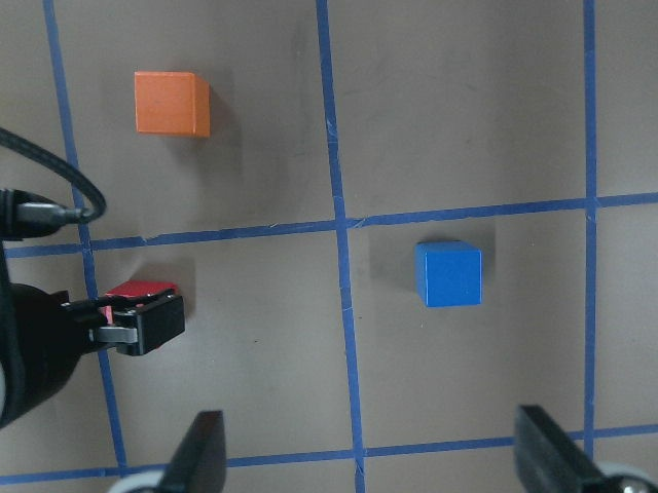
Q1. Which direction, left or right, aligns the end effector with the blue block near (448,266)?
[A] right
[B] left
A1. [A]

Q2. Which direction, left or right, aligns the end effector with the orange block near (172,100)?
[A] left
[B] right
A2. [A]

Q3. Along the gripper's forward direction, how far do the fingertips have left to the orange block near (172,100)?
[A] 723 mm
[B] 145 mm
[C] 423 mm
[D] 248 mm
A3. [D]

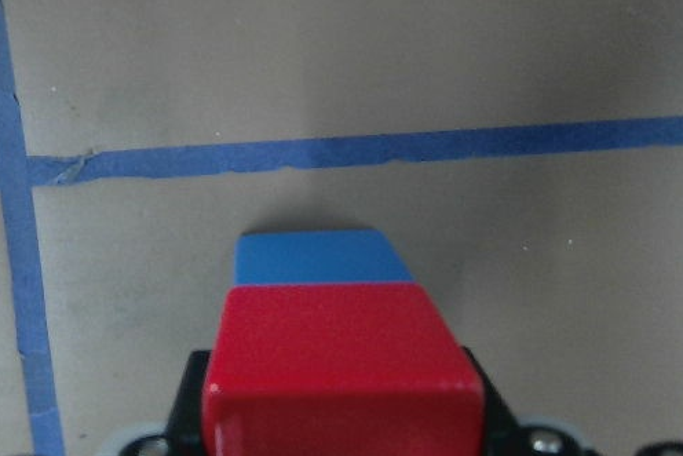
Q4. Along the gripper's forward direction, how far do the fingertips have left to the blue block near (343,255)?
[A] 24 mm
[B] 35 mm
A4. [B]

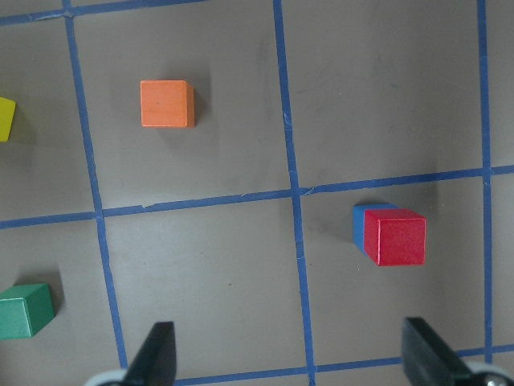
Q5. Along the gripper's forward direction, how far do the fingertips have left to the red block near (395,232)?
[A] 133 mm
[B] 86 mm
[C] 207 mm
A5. [C]

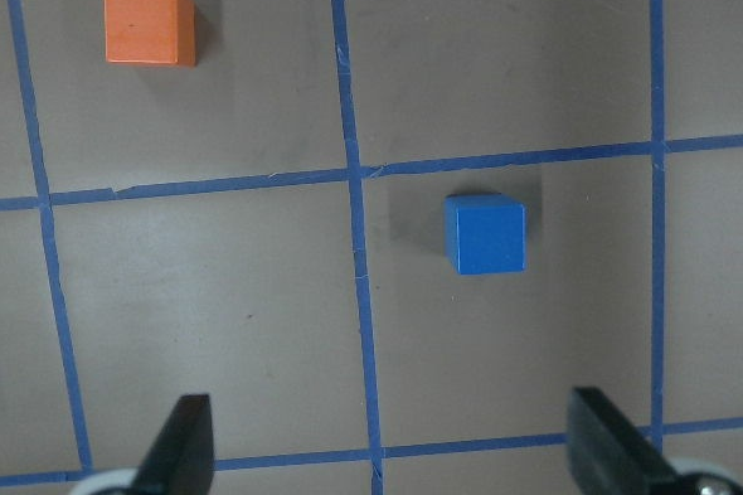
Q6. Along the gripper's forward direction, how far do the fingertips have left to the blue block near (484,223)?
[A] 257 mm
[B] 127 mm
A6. [A]

